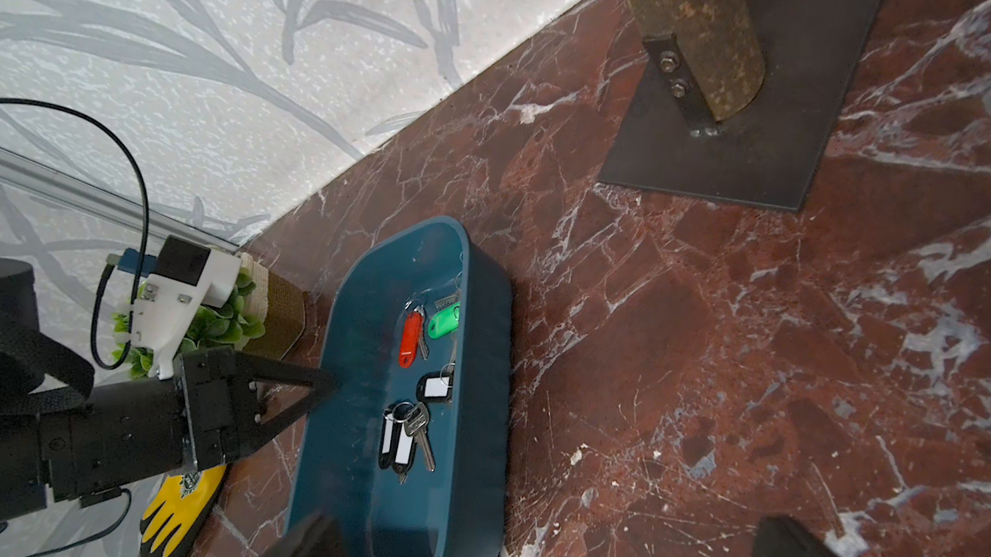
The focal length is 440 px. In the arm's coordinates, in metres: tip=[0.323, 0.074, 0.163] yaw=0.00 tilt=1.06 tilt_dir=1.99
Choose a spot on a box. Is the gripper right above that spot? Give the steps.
Box: at (369, 537)
Going straight down, the gripper lands at: (740, 524)
Error right in the picture ≈ -0.284 m
Error up in the picture ≈ -0.014 m
Picture right, in the arm's axes = (cos(yaw), sin(yaw)) = (cos(0.00), sin(0.00)) = (1.000, 0.000)
Picture up, in the arm's axes = (-sin(yaw), cos(yaw)) = (0.000, 1.000)
Move = error right × picture right + error up × picture up = -0.284 × (1.000, 0.000) + (-0.014) × (0.000, 1.000) = (-0.284, -0.014) m
New position = tip + move = (0.323, 0.074) + (-0.284, -0.014) = (0.039, 0.060) m
Length of the move = √((-0.284)² + (-0.014)²) = 0.284 m
Lined up (within 0.02 m)? 0.284 ≥ 0.02, so no
